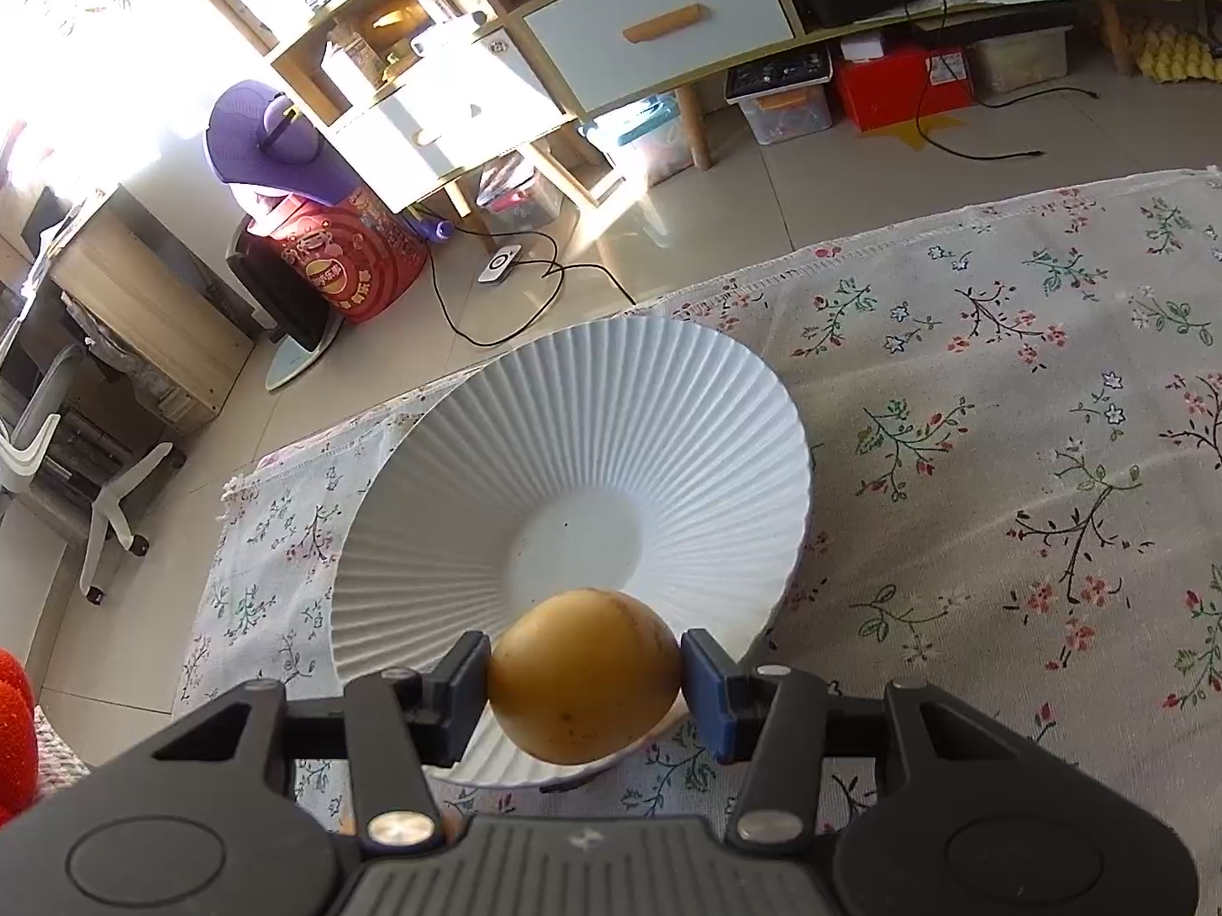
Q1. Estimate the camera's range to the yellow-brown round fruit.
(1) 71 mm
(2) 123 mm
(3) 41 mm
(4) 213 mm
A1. (2) 123 mm

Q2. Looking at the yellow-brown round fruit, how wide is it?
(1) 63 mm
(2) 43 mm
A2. (2) 43 mm

